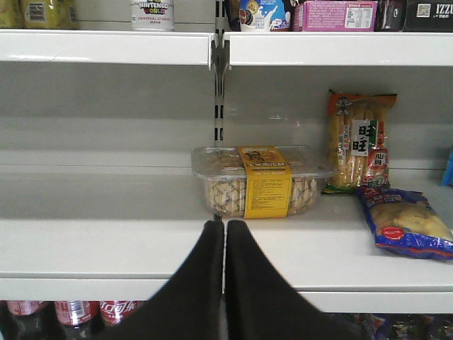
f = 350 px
Moving the pink box located at column 321, row 15 toward the yellow label: up or down, as seen in the picture?
[1] up
[2] down
2

Does the yellow label have a width smaller than 10cm?
[1] No
[2] Yes
2

The pink box located at column 321, row 15 is the target. Which way does the coke have to move in the image to reach it, right or left?
[1] left
[2] right
2

Direction in the image for moving the yellow label to the coke? Choose up or down.
[1] down
[2] up
1

in this photo, which way does the coke have to slide to end up at the yellow label: right or left?
[1] right
[2] left
1

